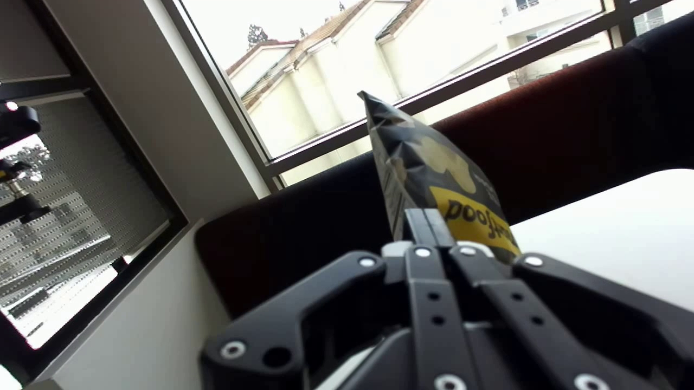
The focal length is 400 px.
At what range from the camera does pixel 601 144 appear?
3.362 feet

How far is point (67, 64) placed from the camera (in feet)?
3.733

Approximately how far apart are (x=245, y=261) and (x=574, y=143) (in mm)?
987

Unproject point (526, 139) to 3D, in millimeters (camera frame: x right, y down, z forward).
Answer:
(452, -147, 1023)

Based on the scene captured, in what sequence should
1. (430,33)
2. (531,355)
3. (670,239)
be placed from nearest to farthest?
(531,355), (670,239), (430,33)

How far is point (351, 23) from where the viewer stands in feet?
4.318

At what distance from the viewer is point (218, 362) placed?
82 mm

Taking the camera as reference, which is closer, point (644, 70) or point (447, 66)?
point (644, 70)

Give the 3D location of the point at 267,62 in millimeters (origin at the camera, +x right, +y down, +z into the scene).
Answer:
(-284, -461, 1362)

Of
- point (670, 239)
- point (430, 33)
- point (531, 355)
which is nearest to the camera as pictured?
point (531, 355)

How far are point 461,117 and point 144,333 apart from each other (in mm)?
929

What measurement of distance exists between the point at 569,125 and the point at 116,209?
1233 millimetres

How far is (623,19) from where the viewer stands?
116.3 centimetres

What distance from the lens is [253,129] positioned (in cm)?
139.7

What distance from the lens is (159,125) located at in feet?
4.053

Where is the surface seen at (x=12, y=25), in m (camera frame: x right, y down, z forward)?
(-0.858, -0.436, 1.012)

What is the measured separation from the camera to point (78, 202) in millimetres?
1007

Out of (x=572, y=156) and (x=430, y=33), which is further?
(x=430, y=33)

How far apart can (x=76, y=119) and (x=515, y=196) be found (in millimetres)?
1222

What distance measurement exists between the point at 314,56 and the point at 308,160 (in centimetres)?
35.7

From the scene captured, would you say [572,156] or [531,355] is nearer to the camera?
[531,355]

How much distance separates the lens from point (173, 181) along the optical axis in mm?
1298

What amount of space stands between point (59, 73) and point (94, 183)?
1.058 feet
